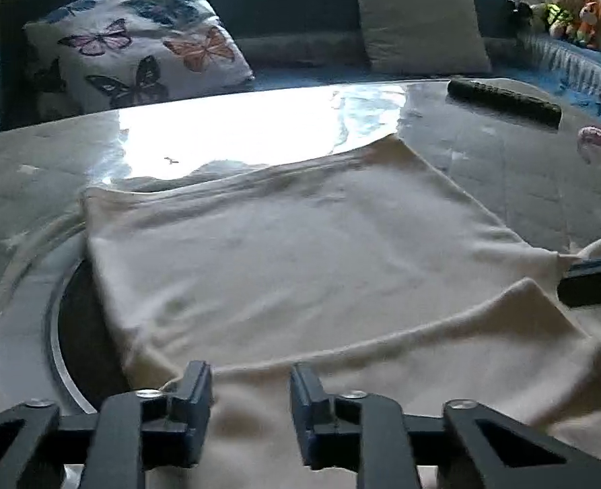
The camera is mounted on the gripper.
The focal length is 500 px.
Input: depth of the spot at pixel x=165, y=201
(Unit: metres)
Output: 0.371 metres or so.
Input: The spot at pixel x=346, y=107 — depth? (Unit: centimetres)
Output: Approximately 56.5 centimetres.
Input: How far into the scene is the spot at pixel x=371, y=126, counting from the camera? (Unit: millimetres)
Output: Looks like 523 millimetres.
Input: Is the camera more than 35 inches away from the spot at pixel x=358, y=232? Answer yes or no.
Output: No.
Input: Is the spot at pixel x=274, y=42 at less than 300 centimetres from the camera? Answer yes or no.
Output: Yes.
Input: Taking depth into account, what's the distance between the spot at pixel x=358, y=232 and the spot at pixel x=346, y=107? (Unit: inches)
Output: I get 10.1 inches.
